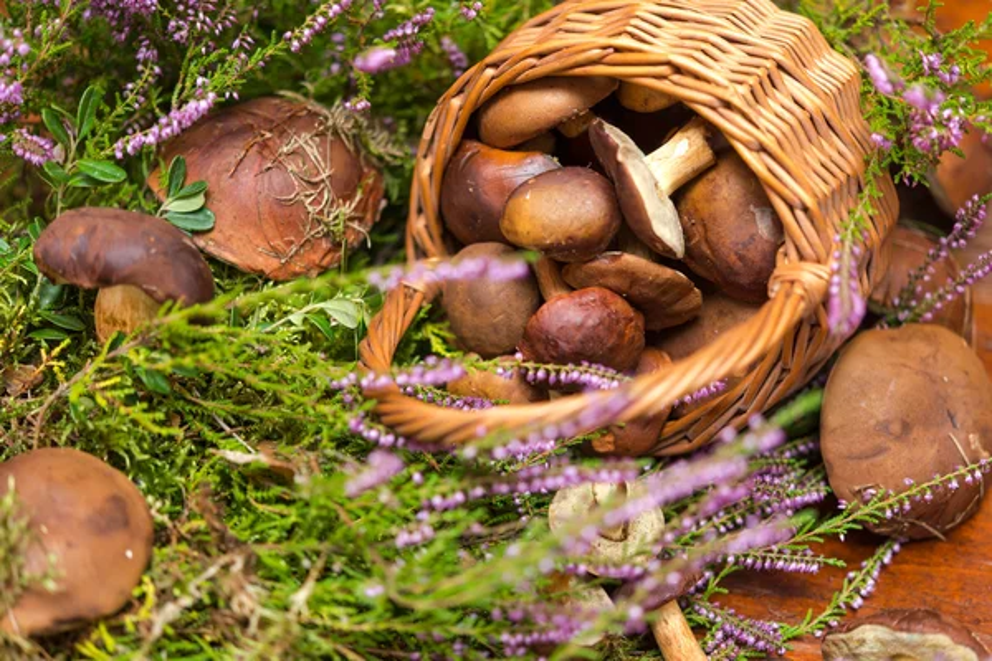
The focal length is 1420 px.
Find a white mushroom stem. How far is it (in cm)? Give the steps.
Position in the image: (682, 157)
Endpoints: (658, 190), (705, 123)
Size in the image = √((705 - 658)² + (190 - 123)²) = 82 px
Physical size ≈ 3.3 cm
Distance from the camera = focal length × physical size / size in the image = 1420 × 3.3 / 82 = 57.1 cm
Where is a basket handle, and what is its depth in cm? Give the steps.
Position in the image: (610, 404)
Endpoints: (366, 394), (822, 301)
Size in the image = √((822 - 366)² + (394 - 301)²) = 465 px
Physical size ≈ 16.9 cm
Distance from the camera = focal length × physical size / size in the image = 1420 × 16.9 / 465 = 51.6 cm
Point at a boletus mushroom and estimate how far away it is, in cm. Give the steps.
Position in the image: (281, 184)
Endpoints: (164, 151), (379, 212)
Size in the image = √((379 - 164)² + (212 - 151)²) = 223 px
Physical size ≈ 9.9 cm
Distance from the camera = focal length × physical size / size in the image = 1420 × 9.9 / 223 = 63.0 cm
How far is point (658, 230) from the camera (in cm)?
55.5
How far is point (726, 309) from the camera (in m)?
0.596
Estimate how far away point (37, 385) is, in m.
0.574
